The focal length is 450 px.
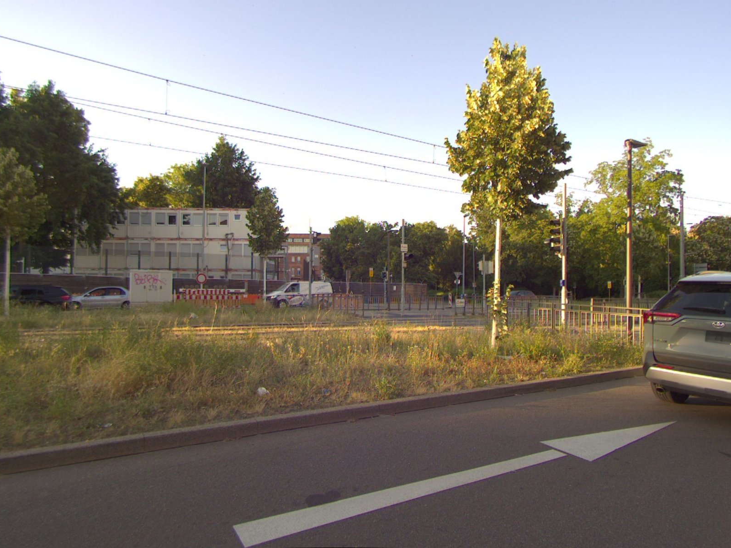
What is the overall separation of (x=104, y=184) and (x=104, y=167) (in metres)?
1.27

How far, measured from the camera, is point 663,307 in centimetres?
547

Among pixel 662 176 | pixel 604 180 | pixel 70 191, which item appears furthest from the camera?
pixel 604 180

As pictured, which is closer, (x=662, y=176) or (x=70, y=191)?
(x=70, y=191)

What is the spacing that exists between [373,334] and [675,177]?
68790mm

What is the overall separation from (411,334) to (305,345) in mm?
3154

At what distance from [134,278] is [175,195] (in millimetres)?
48640

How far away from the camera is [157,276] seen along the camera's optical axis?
80.2ft

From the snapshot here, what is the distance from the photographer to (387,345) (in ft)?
30.9

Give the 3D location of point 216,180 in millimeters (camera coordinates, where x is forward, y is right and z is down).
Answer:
(50793, -17149, -10289)

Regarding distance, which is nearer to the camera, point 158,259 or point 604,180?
point 158,259

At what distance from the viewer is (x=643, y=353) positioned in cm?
542

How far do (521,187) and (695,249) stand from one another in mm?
70502

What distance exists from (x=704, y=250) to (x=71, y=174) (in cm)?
7612

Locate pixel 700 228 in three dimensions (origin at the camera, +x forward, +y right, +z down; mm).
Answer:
(68784, 48940, -6349)

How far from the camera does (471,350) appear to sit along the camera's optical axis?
8.40 m

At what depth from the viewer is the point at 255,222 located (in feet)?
67.2

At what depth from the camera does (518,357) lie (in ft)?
25.6

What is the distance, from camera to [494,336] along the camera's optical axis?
29.9 feet

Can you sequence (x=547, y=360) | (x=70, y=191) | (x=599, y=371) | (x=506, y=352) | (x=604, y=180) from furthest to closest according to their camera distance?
(x=604, y=180) > (x=70, y=191) > (x=506, y=352) > (x=547, y=360) > (x=599, y=371)

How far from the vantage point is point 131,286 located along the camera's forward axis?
23.7m

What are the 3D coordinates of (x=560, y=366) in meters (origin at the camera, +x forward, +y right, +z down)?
(7.36, 3.11, 1.43)

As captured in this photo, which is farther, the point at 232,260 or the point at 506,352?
the point at 232,260
